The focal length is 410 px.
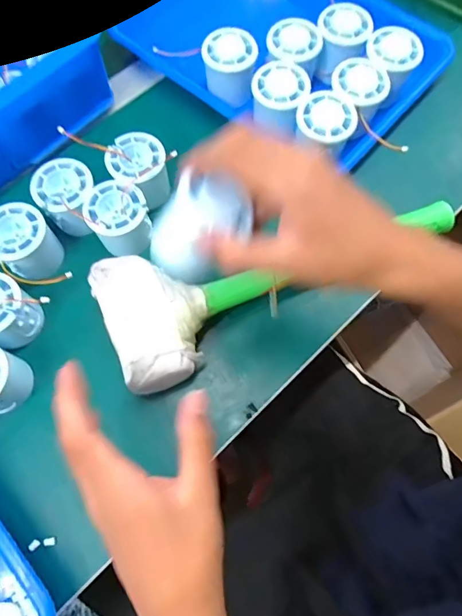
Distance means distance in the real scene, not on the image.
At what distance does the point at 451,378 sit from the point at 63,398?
1015mm

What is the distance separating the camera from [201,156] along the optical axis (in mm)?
278

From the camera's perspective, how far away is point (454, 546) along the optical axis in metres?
0.393

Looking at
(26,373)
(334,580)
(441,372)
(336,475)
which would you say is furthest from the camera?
(441,372)

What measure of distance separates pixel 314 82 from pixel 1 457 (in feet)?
1.667

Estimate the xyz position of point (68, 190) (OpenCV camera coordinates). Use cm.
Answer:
(-15.2, -10.9, 38.5)

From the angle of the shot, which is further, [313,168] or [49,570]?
[49,570]

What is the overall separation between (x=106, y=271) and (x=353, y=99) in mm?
288

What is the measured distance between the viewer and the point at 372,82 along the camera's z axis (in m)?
0.409

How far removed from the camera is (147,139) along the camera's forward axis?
0.390m

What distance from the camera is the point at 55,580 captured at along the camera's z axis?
31.6 centimetres

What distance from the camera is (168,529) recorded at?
0.230 metres

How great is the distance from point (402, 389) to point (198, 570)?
94.0 centimetres

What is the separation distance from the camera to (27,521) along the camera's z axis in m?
0.337

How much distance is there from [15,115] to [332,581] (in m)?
0.547

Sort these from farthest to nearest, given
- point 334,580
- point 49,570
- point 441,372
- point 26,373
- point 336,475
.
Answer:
point 441,372
point 336,475
point 334,580
point 26,373
point 49,570

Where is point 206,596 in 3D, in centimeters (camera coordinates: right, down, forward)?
(-1.4, 16.3, 23.4)

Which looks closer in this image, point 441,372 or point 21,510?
point 21,510

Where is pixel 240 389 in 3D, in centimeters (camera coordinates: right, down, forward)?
(0.8, 7.3, 36.7)

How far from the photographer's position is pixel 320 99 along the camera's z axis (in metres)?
0.399

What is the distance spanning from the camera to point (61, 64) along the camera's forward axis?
15.35 inches

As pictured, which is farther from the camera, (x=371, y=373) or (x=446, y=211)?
(x=371, y=373)
